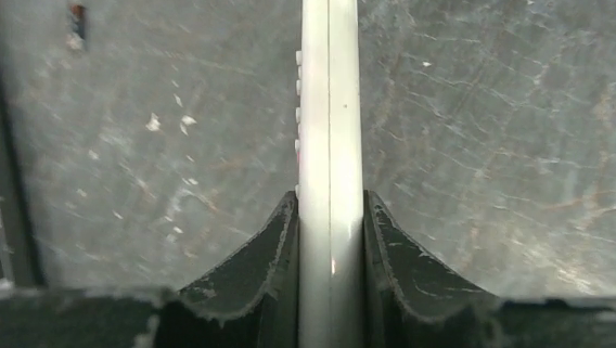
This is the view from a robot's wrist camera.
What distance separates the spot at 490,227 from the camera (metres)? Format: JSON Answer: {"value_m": 0.260}
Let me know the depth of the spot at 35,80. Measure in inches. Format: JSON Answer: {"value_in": 13.8}
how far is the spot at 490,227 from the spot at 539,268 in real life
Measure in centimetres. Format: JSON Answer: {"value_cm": 3.3}
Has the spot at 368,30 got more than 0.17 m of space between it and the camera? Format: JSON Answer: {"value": true}
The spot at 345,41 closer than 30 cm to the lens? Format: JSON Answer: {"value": true}
